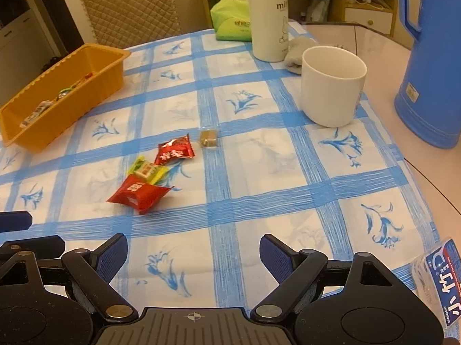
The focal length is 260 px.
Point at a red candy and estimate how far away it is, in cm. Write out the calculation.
Pixel: (178, 148)
Edge pixels: (156, 156), (191, 145)
Size in the image = √((191 − 156)² + (156 − 145)²) = 37 px
Real size ≈ 4.5 cm
Distance from the camera = focal length × real size / size in the image = 260 × 4.5 / 37 = 31.6 cm
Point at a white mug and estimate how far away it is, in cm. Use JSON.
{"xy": [343, 71], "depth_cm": 27.1}
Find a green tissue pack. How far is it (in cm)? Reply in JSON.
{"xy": [231, 12], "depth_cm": 44.3}
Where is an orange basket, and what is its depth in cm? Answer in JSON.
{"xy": [100, 60], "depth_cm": 48.6}
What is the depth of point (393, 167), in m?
0.241
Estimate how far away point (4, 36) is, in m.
1.741
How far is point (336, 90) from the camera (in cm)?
24.3
